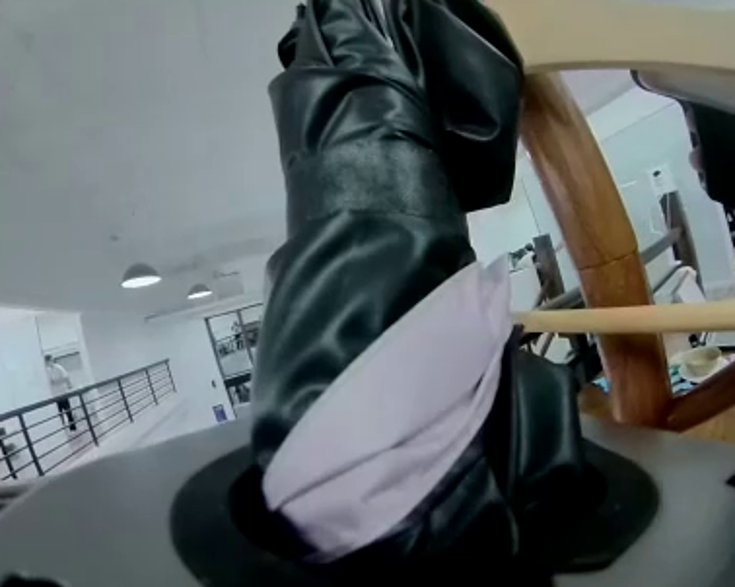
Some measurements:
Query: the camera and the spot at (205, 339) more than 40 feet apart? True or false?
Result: false
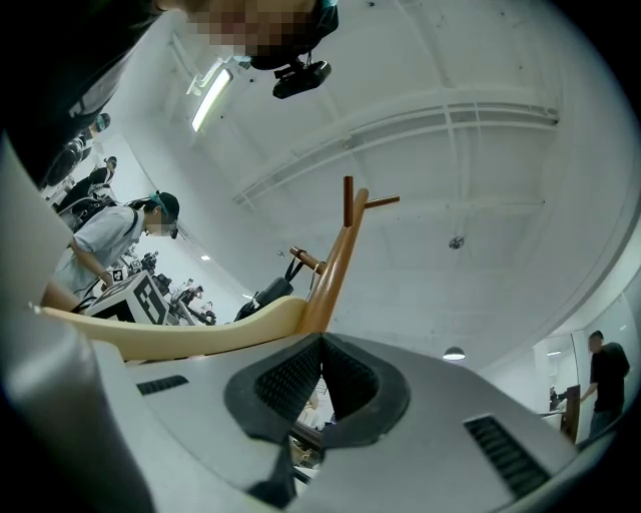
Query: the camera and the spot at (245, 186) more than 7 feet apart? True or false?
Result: true
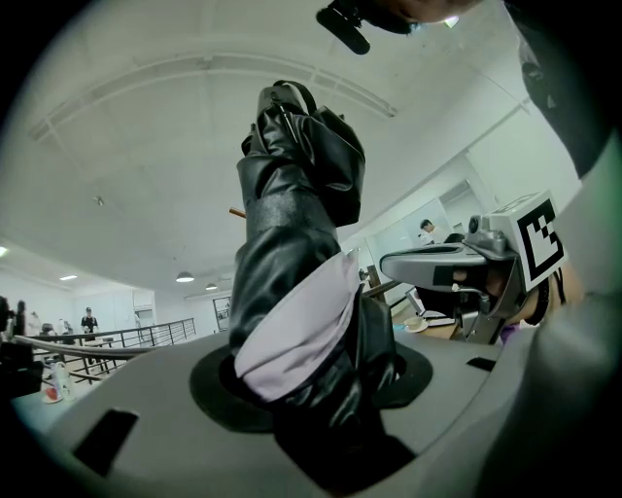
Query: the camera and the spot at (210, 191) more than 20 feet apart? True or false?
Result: false
